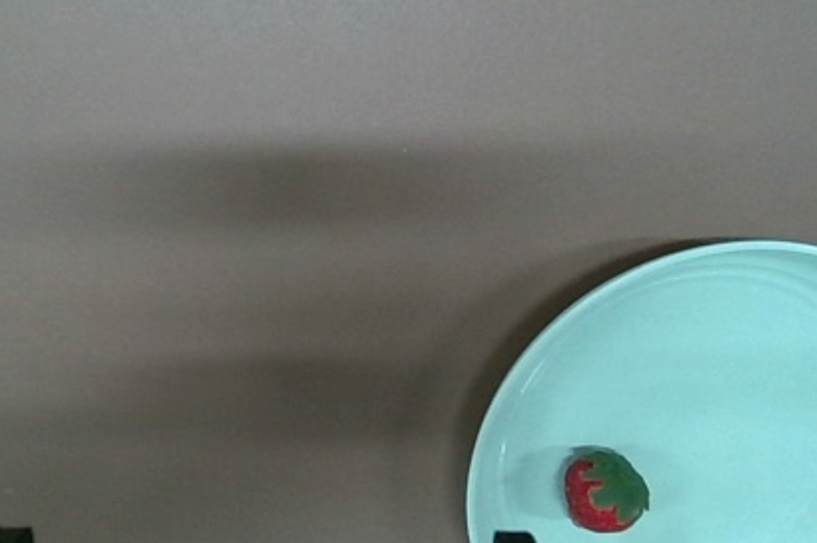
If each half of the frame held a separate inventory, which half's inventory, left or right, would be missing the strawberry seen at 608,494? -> left
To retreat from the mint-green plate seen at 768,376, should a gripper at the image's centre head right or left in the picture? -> left
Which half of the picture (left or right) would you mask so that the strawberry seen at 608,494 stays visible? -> left
